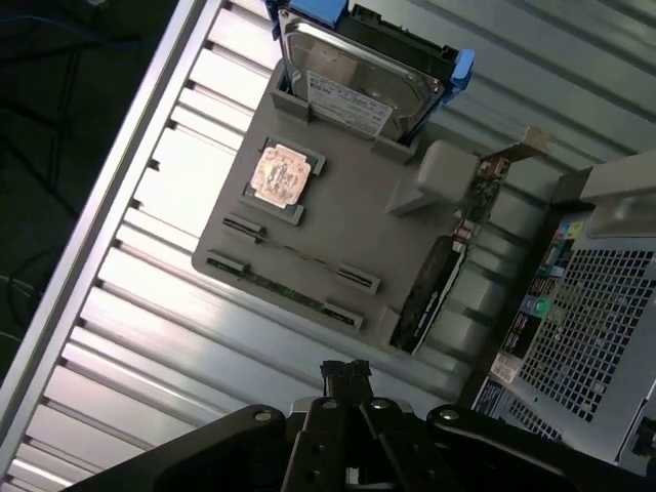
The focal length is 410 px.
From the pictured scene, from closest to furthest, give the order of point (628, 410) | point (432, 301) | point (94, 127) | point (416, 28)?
point (628, 410)
point (432, 301)
point (416, 28)
point (94, 127)

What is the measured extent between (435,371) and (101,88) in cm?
121.7

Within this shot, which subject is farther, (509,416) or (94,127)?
(94,127)

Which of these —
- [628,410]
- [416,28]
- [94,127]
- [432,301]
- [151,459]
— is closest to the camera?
[151,459]

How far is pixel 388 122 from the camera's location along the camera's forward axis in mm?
290

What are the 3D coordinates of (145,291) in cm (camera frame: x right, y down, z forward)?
(-16.7, 3.7, 36.9)

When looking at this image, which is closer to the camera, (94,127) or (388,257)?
(388,257)

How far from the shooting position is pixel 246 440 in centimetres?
9.3

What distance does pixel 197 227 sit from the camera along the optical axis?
0.369m

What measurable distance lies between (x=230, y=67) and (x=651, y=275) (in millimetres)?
359

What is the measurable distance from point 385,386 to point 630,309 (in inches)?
8.04

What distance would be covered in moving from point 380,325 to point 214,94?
257 millimetres

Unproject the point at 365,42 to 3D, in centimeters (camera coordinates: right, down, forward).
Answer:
(2.0, -11.1, 21.3)

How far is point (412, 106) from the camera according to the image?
247 millimetres

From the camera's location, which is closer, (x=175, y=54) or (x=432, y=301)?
(x=432, y=301)

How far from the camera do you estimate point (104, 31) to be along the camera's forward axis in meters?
1.142

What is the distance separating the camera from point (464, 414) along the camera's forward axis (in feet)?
0.336

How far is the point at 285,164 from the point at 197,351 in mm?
187

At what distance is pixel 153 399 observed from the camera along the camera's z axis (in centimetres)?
37.1

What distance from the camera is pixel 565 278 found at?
1.026 ft

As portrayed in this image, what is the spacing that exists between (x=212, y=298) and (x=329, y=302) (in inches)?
4.22

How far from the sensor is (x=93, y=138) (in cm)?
114.8

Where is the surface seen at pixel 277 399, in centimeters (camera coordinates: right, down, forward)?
(-4.6, 13.7, 37.1)
